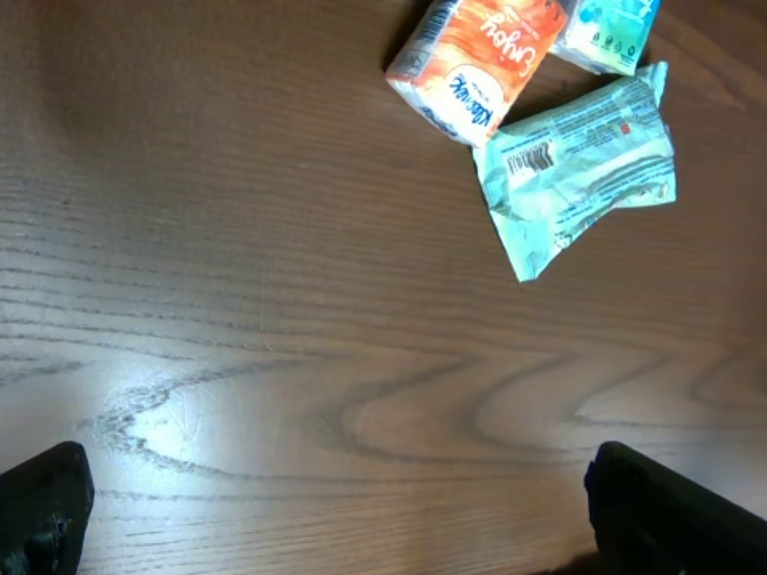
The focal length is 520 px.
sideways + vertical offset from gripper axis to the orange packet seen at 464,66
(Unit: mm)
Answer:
right: 55, up: 61
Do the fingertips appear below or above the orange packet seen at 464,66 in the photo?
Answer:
below
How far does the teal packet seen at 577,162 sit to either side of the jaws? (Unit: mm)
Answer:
right: 123
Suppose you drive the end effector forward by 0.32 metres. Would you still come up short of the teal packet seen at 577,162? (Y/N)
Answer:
N
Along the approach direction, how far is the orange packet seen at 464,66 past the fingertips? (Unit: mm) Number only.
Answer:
167
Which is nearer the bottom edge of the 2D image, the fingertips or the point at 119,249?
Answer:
the fingertips
